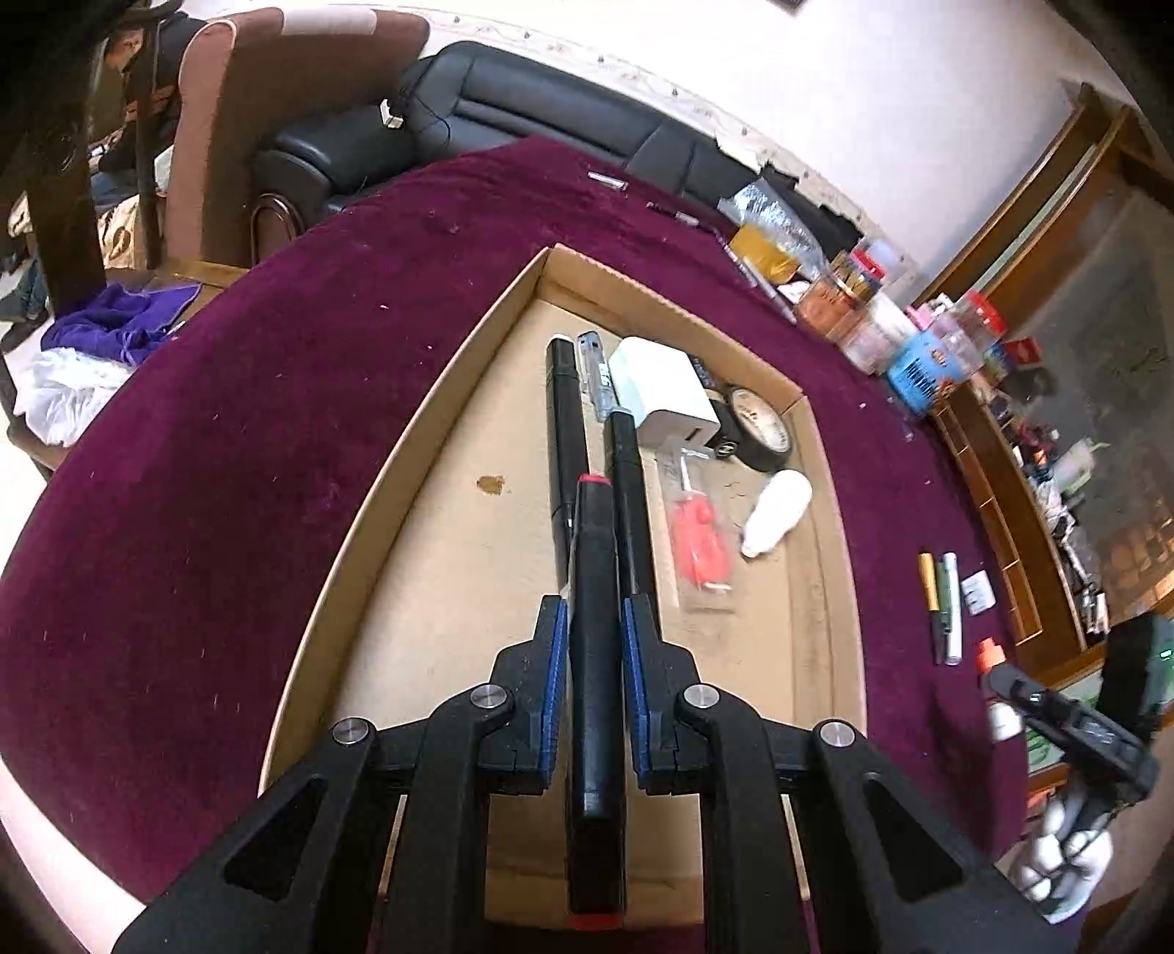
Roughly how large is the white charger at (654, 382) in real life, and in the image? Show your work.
Actual size ≈ 6.6 cm
Edges: (632, 337), (686, 445)
Size in pixels = sqrt((686 - 632)^2 + (445 - 337)^2) = 121 px
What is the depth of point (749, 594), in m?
0.211
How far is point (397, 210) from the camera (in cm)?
25.6
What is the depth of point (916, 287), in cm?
148.3
